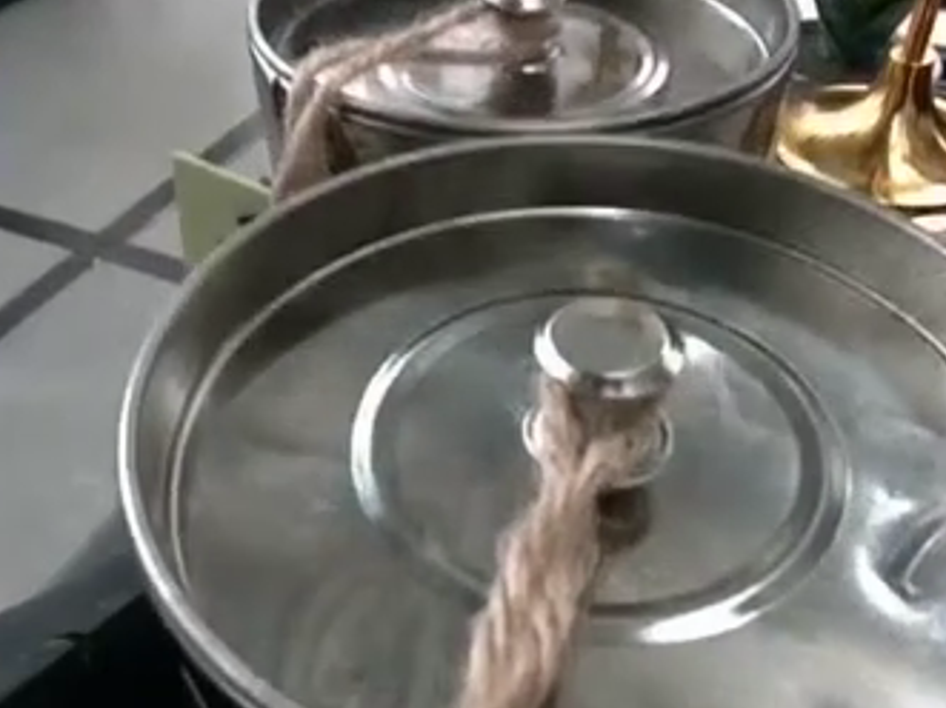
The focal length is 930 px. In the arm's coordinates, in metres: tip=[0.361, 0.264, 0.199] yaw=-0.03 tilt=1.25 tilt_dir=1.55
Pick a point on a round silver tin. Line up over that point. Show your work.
Round silver tin: at (601, 512)
Spot straight below the gripper: (591, 580)
Offset right in the picture ≈ -0.001 m
Offset up in the picture ≈ -0.010 m, after correcting for the viewing angle (in raw pixels, the point is above the landing spot)
Picture right, in the arm's axes = (cos(yaw), sin(yaw)) = (cos(-0.03), sin(-0.03)) = (1.000, -0.030)
Picture up, in the arm's axes = (-sin(yaw), cos(yaw)) = (0.030, 1.000)
Move = offset right · picture right + offset up · picture up = -0.001 · (1.000, -0.030) + (-0.010) · (0.030, 1.000) = (-0.001, -0.010) m
Goal = tip + move = (0.361, 0.264) + (-0.001, -0.010) = (0.360, 0.254) m
Length of the move = √((-0.001)² + (-0.010)²) = 0.010 m
Already lined up (within 0.02 m)? 0.010 < 0.02, so yes
